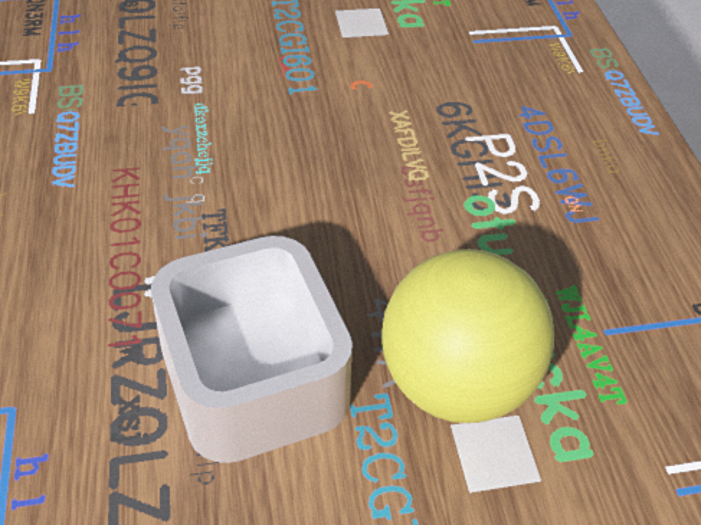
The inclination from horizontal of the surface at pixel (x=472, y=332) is 37°.
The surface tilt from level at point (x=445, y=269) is 23°.
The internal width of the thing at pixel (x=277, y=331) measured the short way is 2.0 in.
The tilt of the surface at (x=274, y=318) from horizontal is 0°.
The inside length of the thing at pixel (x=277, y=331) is 2.5 in.
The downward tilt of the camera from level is 47°.
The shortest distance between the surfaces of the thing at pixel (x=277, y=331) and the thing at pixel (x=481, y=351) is 0.5 in.
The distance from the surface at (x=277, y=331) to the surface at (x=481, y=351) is 4.0 in.
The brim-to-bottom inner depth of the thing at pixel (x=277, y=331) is 1.1 in.
